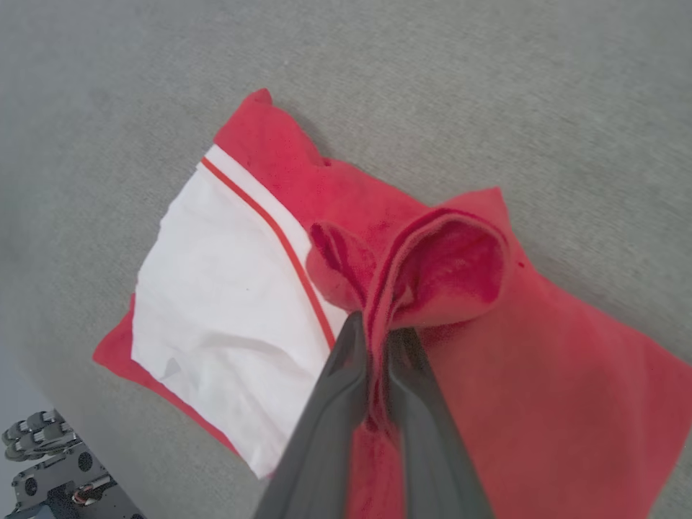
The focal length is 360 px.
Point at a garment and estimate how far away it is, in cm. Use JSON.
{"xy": [608, 420], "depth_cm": 14.7}
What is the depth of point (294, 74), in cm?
22.2
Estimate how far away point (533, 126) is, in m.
0.186
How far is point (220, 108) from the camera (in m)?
0.229
